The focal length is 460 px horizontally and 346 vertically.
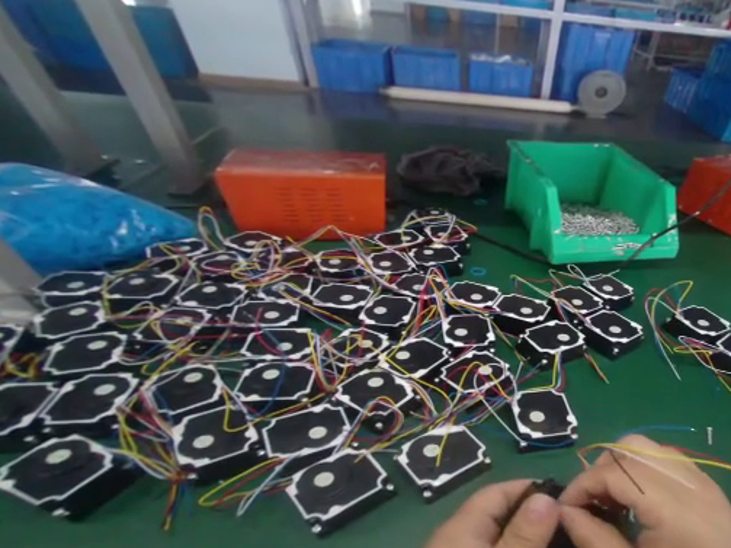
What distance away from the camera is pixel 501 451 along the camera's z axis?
0.985 ft

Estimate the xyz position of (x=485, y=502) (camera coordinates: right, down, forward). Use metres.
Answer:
(0.056, 0.151, 0.210)

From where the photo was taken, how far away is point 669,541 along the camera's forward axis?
0.447ft

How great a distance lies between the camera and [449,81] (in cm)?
443.5

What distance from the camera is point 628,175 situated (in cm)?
54.4

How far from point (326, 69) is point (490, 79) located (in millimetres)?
1476

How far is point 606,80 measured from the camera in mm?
3690

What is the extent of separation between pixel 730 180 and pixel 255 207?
0.605m

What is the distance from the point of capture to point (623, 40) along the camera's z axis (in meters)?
3.748

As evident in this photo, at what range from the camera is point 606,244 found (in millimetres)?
460

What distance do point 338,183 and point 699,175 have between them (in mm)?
489

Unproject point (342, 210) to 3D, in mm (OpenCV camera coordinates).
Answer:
(-18, -93, 571)

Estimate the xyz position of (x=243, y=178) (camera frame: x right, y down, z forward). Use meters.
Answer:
(-0.110, -0.126, 0.559)

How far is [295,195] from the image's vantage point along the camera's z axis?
56.6 cm

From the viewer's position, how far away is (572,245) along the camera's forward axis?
454 mm
